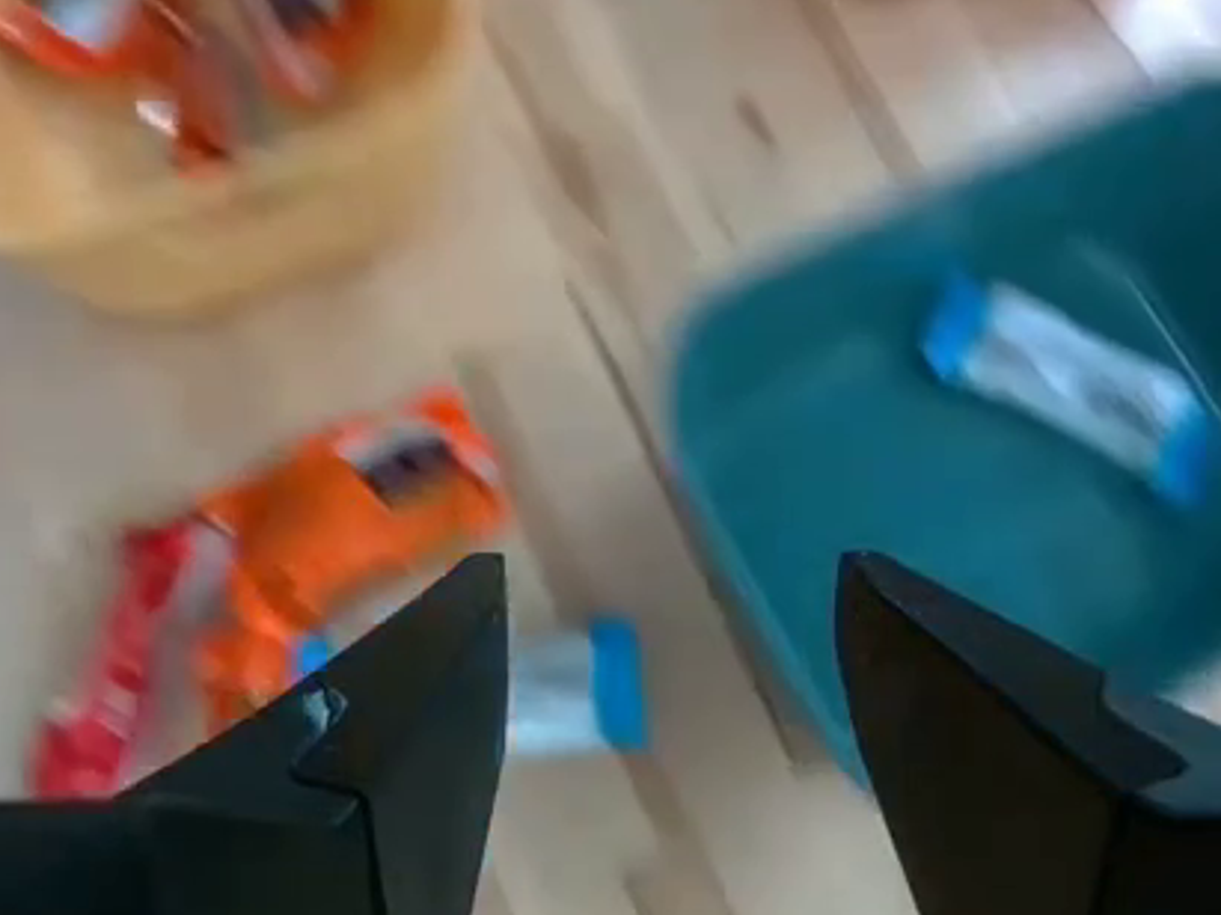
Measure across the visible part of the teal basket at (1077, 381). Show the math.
Actual size ≈ 14.0 cm
Endpoints: (978, 177), (1213, 661)
Size in the image = √((1213 - 978)² + (661 - 177)²) = 538 px
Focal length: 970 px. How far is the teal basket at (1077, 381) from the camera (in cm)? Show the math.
Depth = focal length × actual size / size in the image = 970 × 14.0 / 538 = 25.2 cm
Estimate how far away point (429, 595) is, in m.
0.091
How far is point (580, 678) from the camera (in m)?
0.263
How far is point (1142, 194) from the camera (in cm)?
29.5
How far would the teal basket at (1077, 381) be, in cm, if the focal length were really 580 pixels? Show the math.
Depth = focal length × actual size / size in the image = 580 × 14.0 / 538 = 15.1 cm
